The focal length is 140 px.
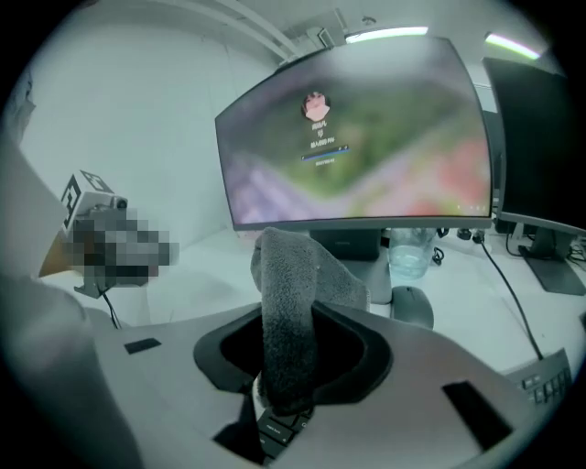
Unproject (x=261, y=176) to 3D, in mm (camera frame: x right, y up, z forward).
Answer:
(-68, 120, 272)

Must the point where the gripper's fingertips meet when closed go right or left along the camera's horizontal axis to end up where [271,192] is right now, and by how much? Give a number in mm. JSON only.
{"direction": "left", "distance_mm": 39}

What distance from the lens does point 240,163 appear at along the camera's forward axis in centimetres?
28.9

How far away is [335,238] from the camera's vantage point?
329mm

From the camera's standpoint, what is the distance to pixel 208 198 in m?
0.89

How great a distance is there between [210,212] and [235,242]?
0.46 metres

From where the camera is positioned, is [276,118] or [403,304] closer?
[403,304]

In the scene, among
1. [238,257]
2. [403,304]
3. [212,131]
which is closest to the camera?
[403,304]

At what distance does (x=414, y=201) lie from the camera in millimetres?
159

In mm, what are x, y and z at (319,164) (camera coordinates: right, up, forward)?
(41, 114, 211)

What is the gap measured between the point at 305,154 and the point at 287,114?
0.288ft

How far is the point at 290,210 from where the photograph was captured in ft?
0.87

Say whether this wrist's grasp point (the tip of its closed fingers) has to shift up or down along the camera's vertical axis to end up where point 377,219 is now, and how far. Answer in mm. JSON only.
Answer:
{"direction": "up", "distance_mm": 75}

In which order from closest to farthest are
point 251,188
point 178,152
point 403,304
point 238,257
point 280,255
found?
point 280,255 < point 403,304 < point 251,188 < point 238,257 < point 178,152

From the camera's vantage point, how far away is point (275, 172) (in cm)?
25.5

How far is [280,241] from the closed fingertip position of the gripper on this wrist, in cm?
4.7

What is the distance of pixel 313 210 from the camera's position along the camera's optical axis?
0.24 meters

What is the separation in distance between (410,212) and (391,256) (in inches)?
4.78

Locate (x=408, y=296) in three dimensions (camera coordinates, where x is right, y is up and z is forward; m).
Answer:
(0.181, -0.099, 0.171)

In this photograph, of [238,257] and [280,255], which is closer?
[280,255]

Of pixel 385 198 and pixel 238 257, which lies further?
pixel 238 257

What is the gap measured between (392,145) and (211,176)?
43.39 inches

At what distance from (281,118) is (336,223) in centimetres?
21.8

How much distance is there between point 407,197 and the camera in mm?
162

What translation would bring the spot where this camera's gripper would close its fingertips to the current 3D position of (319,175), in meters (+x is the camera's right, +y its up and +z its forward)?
(0.048, 0.150, 0.111)

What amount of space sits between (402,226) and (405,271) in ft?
0.38

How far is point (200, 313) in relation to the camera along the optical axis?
0.25m
